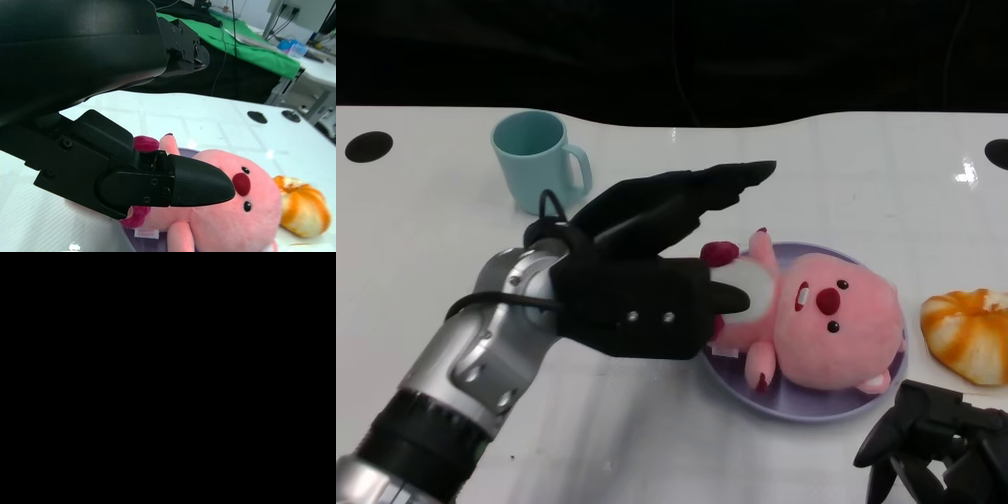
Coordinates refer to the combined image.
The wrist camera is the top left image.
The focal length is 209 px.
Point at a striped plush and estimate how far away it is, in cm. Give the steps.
Location: (302, 210)
Opposite edges: (299, 180), (308, 237)
Size in pixels = sqrt((308 - 299)^2 + (237 - 180)^2) = 58 px
Actual size: about 9.0 cm
Distance from the camera = focal length * actual size / size in pixels = 209 * 9.0 / 58 = 32.4 cm
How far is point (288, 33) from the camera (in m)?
1.59
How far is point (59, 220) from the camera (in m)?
0.23
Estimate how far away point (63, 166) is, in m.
0.08
